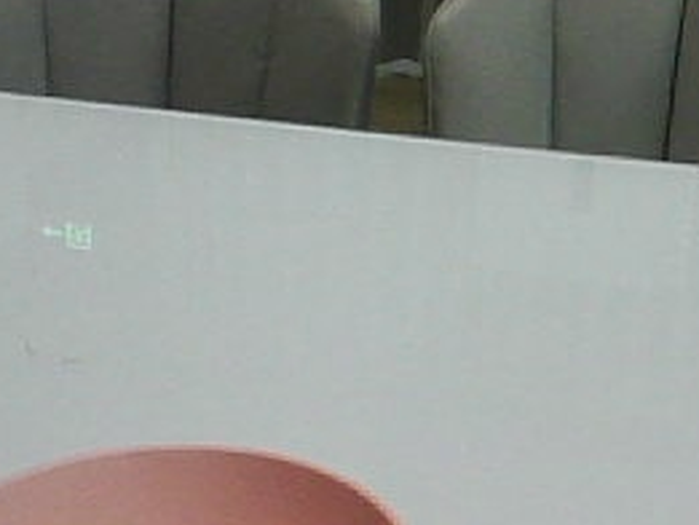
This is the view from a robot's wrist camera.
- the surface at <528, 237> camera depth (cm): 75.7
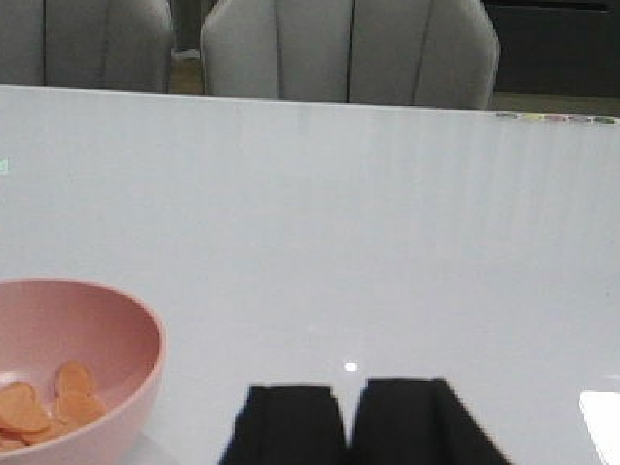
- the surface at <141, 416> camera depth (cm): 33.2
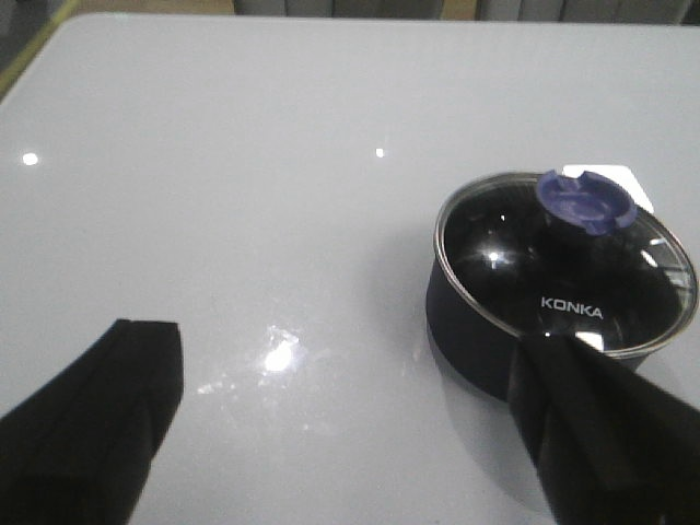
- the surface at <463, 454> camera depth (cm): 35.8
